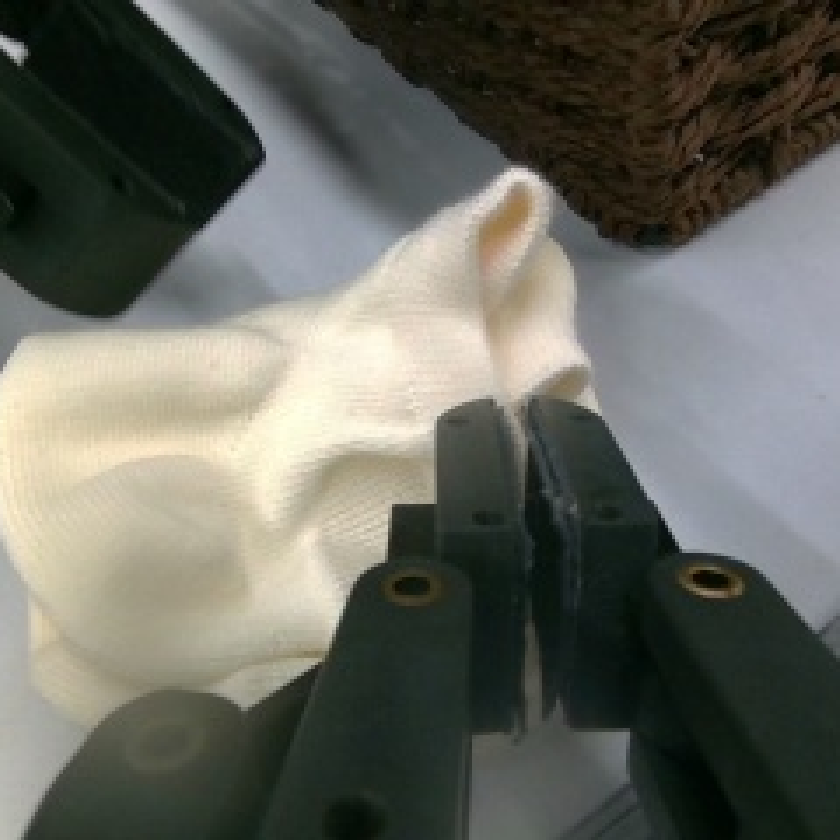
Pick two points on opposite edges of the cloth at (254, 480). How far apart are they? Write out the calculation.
Physical span ≈ 7.4 cm
Endpoints: (17, 563), (585, 365)
Span in the image = √((585 - 17)² + (563 - 365)²) = 602 px
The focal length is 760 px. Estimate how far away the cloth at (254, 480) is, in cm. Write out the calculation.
Distance = focal length · physical span / span in the image = 760 · 7.4 / 602 = 9.3 cm
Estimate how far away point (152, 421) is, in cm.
9.7
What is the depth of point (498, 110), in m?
0.159
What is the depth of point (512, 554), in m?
0.070
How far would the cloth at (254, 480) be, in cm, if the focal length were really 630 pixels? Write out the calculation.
Distance = focal length · physical span / span in the image = 630 · 7.4 / 602 = 7.7 cm
